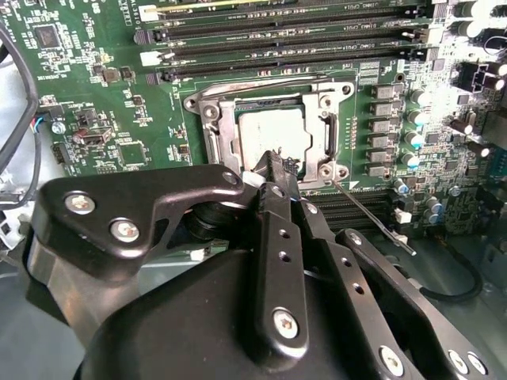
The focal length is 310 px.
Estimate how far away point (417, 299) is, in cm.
9.4
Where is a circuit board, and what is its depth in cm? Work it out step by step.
Pixel: (120, 66)
Opposite edges: (44, 116), (486, 116)
Apparent span = 486 - 44 = 442 px
True span ≈ 27.1 cm
Distance = focal length * true span / apparent span = 310 * 27.1 / 442 = 19.0 cm
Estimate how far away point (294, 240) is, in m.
0.095
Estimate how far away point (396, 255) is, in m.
0.232
